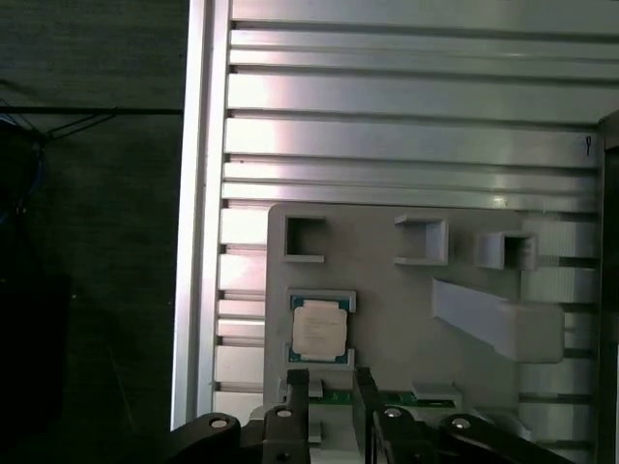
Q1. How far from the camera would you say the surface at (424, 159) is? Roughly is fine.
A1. I'd say 34 centimeters.

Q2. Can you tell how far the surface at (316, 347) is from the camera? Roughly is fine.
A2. 31 centimeters.

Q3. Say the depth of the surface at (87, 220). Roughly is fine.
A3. The surface at (87, 220) sits about 119 centimeters away.

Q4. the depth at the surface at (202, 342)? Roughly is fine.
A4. I'd estimate 33 centimeters.

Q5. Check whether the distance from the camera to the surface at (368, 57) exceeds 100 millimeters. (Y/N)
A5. Y

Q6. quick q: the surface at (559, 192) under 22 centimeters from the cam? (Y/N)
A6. N

